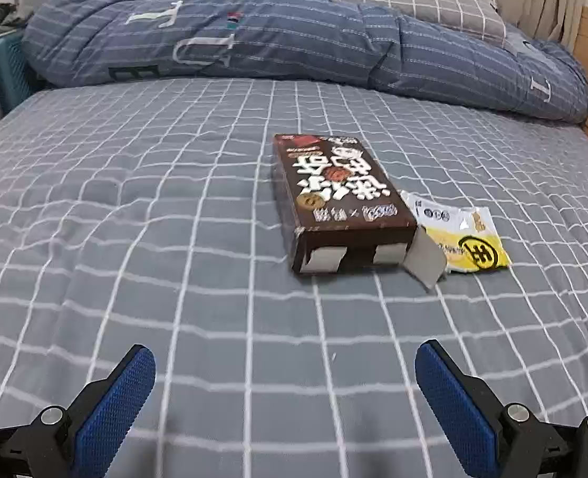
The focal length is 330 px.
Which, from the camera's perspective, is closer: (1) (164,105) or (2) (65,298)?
(2) (65,298)

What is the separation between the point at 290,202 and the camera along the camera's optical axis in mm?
236

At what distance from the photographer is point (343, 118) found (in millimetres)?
535

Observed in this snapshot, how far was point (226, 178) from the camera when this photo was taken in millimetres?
334

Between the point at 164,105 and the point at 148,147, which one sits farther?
the point at 164,105

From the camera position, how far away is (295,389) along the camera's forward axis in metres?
0.172

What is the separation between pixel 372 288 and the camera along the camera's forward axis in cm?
23.8

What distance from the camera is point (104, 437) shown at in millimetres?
64

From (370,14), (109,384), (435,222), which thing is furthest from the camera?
(370,14)

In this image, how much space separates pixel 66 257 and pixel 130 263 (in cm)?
7.1

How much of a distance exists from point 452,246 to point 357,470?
210 millimetres

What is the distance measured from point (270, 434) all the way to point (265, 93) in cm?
62.6

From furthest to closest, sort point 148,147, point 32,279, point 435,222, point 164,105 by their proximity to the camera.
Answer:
point 164,105 → point 148,147 → point 435,222 → point 32,279

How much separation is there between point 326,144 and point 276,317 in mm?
179

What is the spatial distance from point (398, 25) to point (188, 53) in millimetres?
511

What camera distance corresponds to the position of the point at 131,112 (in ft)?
1.744

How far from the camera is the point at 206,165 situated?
354mm

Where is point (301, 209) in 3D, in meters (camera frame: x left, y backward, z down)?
(-0.006, -0.227, -0.021)

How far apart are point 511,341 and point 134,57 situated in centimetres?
91.4

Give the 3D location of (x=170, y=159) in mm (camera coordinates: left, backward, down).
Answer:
(149, -365, -98)

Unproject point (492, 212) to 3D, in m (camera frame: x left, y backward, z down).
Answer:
(-0.235, -0.333, -0.035)

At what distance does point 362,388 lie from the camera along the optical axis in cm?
17.5

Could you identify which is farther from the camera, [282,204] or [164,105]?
[164,105]
